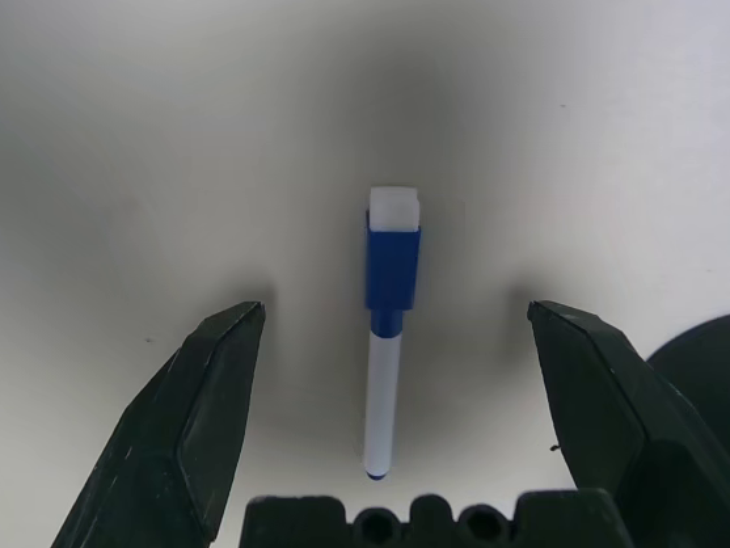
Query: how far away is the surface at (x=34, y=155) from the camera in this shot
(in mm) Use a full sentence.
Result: The camera is separated from the surface at (x=34, y=155) by 111 mm.
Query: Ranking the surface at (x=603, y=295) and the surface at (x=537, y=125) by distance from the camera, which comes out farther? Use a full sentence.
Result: Seen from the camera, of the surface at (x=603, y=295) and the surface at (x=537, y=125) the further one is the surface at (x=603, y=295).
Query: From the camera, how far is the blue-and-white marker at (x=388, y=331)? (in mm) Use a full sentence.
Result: The camera sees the blue-and-white marker at (x=388, y=331) at a depth of 136 mm.
